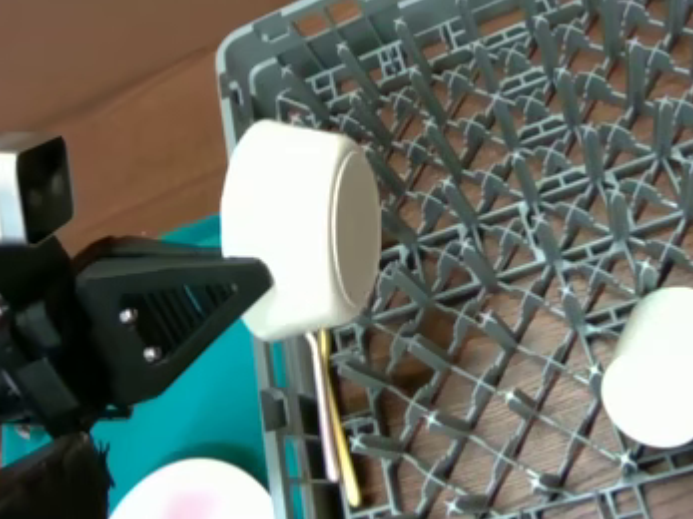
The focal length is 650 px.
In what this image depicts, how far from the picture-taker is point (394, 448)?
0.484 metres

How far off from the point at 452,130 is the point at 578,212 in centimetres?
14.1

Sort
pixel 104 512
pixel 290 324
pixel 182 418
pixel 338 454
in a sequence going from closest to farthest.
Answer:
pixel 104 512 → pixel 290 324 → pixel 338 454 → pixel 182 418

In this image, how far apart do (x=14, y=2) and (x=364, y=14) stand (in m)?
0.351

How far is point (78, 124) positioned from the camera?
2.597ft

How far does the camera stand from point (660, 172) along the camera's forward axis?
47.9 cm

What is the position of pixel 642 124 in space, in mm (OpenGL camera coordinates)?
(240, 109, -500)

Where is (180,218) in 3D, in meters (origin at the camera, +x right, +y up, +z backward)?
(-0.165, 0.042, -0.676)

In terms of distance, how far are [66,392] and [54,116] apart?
0.615 meters

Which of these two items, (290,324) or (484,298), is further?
(484,298)

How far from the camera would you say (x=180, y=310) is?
0.986 ft

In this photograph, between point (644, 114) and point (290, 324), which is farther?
point (644, 114)

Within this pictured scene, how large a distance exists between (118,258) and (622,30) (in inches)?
17.09

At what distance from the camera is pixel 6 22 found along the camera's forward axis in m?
0.675

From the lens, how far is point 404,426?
50.1cm

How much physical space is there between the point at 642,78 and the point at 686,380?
0.260m

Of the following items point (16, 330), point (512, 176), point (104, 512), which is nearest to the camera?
point (104, 512)

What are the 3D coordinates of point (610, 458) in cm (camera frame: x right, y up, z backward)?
(18.0, -13.5, -43.0)

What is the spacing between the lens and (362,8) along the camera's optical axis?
22.52 inches

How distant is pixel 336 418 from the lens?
50.1 centimetres

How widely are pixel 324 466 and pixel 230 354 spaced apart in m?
0.155

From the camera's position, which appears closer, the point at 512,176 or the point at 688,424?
the point at 688,424

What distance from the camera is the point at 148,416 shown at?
608 millimetres
